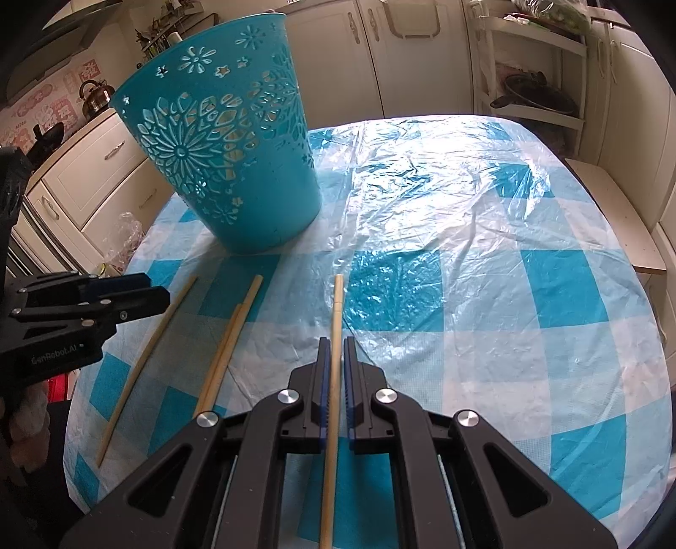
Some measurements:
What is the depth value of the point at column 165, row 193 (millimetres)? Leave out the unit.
1128
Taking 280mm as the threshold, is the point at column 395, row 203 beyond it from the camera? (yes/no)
no
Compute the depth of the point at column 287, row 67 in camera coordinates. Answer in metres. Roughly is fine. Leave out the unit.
0.12
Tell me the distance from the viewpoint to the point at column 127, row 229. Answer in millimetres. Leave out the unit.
736
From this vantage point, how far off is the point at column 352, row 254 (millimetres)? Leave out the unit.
171
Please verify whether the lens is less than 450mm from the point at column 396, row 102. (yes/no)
no
